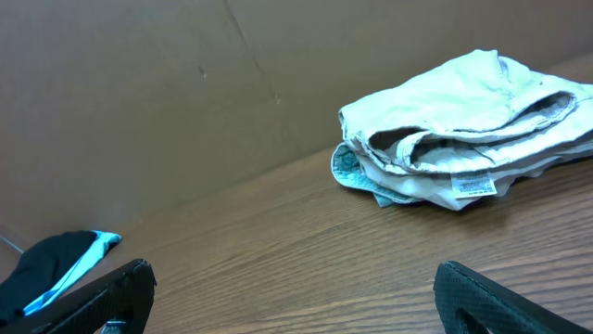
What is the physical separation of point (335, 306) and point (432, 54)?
1.553ft

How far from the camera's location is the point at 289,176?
0.605m

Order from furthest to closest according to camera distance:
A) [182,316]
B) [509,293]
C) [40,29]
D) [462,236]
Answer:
[40,29]
[182,316]
[462,236]
[509,293]

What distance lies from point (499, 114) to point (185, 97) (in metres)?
0.524

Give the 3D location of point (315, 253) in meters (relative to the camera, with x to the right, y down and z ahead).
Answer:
(0.027, 0.111, 0.381)

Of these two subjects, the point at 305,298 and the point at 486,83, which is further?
the point at 486,83

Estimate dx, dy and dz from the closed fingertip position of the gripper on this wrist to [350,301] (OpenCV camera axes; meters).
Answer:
(0.057, 0.100, 0.204)

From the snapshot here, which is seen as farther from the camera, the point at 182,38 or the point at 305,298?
the point at 182,38

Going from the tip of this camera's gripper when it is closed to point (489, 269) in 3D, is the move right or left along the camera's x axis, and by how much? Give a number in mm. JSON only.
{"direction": "right", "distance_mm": 175}

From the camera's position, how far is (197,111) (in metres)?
0.612

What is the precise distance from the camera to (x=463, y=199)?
0.298 meters

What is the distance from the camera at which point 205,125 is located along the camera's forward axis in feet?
2.056

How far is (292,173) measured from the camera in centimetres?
61.3

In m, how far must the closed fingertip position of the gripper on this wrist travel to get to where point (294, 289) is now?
0.272

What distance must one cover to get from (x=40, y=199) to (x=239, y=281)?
0.661 metres

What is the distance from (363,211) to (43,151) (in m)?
0.713

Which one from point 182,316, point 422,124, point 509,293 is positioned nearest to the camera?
point 509,293

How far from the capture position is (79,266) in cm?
65.5

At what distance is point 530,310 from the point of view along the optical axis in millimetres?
62

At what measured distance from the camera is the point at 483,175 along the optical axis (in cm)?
29.0

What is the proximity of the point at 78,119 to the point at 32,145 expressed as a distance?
0.141 meters

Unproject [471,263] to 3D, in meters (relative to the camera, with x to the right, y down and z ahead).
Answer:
(0.166, 0.092, 0.278)

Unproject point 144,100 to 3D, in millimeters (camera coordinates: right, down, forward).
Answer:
(-302, -131, 602)

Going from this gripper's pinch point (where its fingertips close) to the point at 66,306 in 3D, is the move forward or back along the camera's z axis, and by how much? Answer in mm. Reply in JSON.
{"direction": "back", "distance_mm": 32}

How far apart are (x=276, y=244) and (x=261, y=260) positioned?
1.22 inches

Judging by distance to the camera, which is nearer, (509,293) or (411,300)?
(509,293)

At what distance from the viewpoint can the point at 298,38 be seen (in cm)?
54.0
